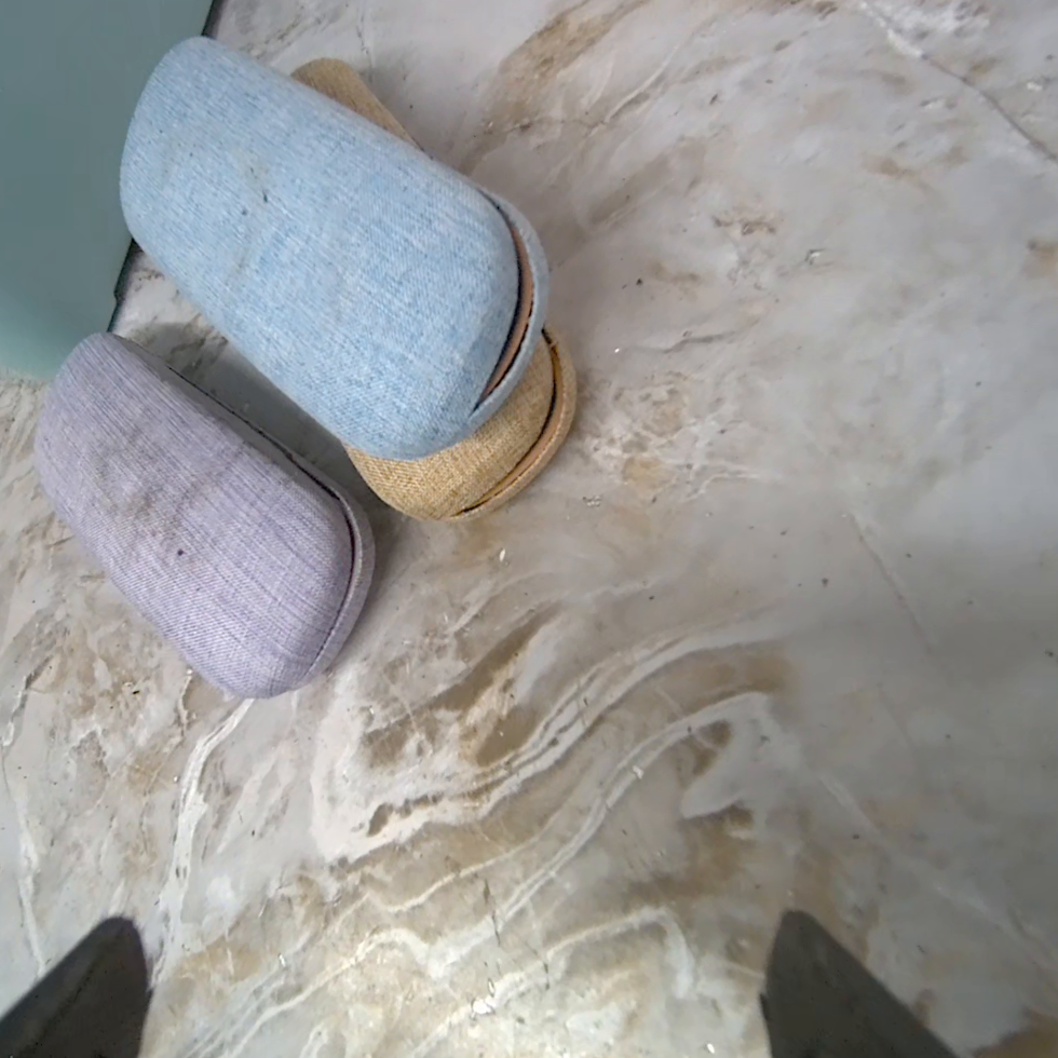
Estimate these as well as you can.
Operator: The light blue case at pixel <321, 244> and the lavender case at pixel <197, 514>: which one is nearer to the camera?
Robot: The light blue case.
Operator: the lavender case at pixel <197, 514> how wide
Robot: 2.4 inches.
